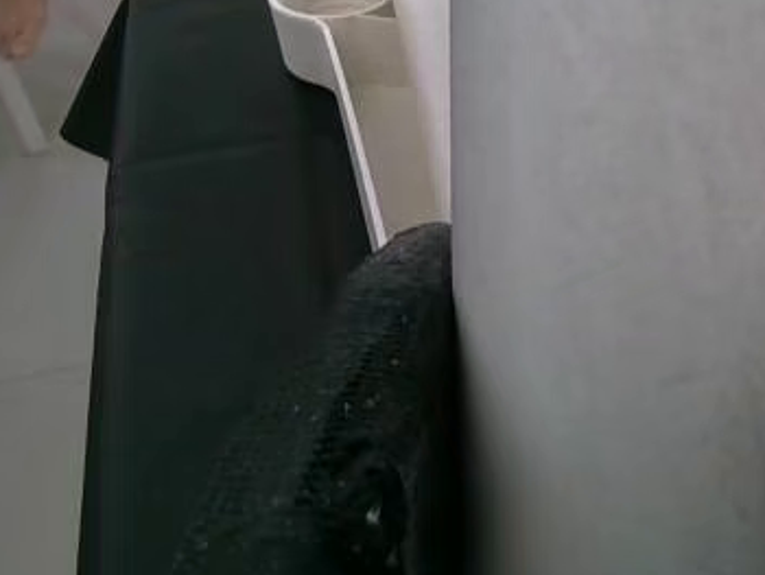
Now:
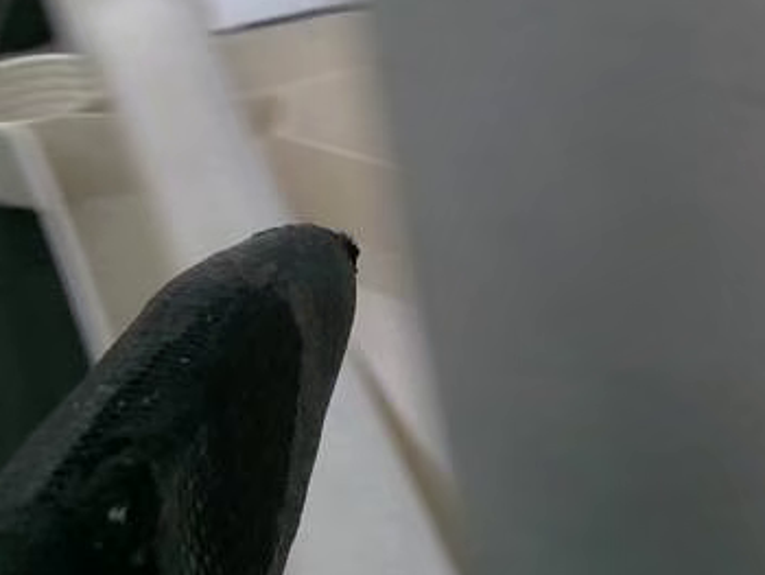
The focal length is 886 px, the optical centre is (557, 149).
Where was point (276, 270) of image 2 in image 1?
on the gripper
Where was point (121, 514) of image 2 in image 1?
on the gripper
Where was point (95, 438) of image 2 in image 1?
on the gripper
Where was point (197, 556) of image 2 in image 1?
on the gripper
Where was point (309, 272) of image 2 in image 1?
on the gripper
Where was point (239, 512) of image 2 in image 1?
on the gripper
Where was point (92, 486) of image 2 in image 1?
on the gripper
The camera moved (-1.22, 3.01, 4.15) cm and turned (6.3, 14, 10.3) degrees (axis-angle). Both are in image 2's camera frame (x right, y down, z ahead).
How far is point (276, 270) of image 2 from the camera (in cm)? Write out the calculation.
Match in image 1: it moves with the camera, so can't triangulate
Depth by eye ≈ 8.2 cm
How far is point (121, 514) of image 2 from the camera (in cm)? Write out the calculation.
Match in image 1: it moves with the camera, so can't triangulate
Depth by eye ≈ 5.8 cm
